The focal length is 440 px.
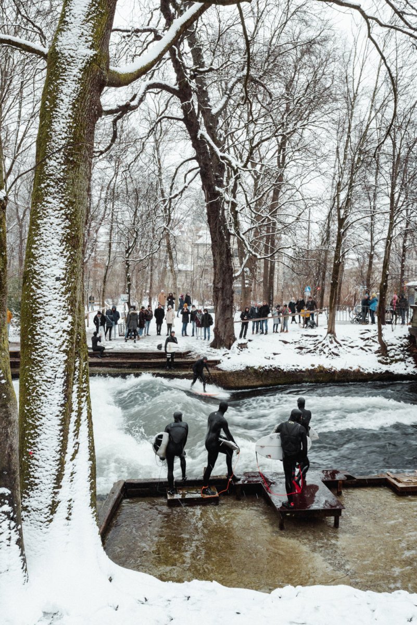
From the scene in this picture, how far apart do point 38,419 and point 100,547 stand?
1.57 m

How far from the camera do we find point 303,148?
604 inches

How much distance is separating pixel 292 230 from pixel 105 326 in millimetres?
11112

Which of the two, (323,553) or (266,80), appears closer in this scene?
(323,553)

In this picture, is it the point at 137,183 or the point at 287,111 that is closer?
the point at 287,111

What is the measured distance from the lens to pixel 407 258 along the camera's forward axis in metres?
41.5

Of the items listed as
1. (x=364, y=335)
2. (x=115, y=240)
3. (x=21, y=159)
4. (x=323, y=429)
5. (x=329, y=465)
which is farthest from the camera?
(x=115, y=240)

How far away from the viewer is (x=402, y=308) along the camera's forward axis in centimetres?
2494

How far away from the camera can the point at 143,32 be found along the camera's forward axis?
11.0m

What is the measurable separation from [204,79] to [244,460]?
13622 millimetres

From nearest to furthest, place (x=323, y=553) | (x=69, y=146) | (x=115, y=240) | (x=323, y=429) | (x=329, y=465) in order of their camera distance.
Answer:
(x=69, y=146) < (x=323, y=553) < (x=329, y=465) < (x=323, y=429) < (x=115, y=240)

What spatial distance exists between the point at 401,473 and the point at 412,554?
3.41m

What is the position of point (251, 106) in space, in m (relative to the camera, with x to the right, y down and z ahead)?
(0.77, -3.70, 7.99)

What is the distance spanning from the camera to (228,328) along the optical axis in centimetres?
2008

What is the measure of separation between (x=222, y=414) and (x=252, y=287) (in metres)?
22.0

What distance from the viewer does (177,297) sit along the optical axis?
30.1 metres

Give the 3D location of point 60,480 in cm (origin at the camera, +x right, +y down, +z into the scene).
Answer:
(-154, 174, 460)

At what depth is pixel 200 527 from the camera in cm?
679

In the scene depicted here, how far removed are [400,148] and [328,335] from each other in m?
8.86

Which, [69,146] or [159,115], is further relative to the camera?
[159,115]

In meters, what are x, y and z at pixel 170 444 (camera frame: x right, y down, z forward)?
(-0.66, 2.31, 7.77)

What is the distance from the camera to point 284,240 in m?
25.1

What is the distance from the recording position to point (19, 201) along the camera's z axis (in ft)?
108
